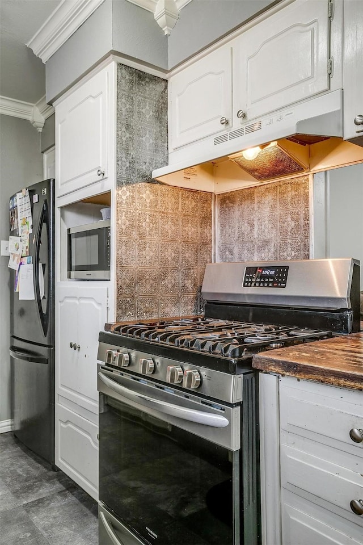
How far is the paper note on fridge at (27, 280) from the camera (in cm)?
252.1
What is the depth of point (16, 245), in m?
2.738
